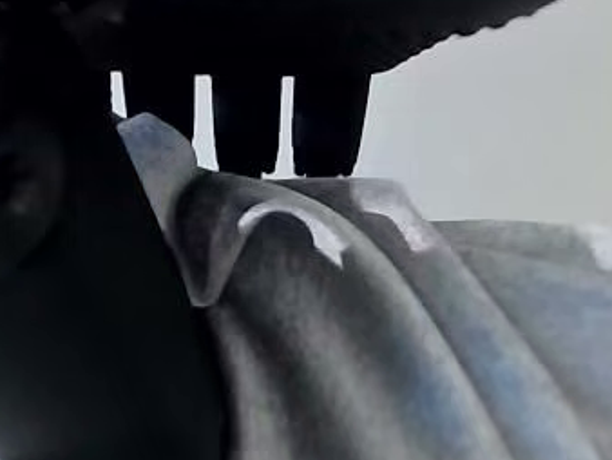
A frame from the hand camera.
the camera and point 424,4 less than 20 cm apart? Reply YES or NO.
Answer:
YES.
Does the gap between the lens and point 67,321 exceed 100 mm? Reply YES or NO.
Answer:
NO.
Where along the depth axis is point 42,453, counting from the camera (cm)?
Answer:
The depth is 6.7 cm.
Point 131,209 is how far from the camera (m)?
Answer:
0.064 m or so.
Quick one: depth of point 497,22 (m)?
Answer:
The depth is 0.078 m.
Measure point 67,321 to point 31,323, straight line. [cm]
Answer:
It comes to 0.4 cm.
